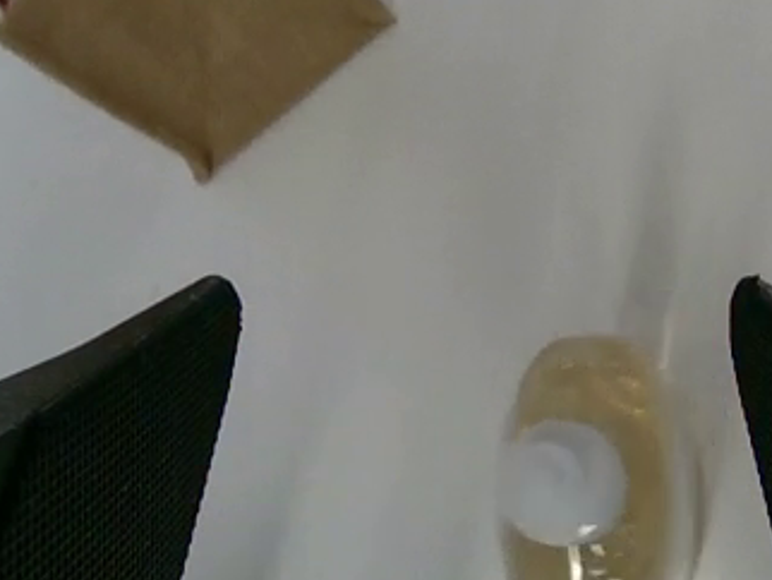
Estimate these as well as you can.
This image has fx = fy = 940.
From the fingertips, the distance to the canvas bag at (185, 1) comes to 33 cm.
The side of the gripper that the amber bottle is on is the right.
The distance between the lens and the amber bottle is 23 cm.
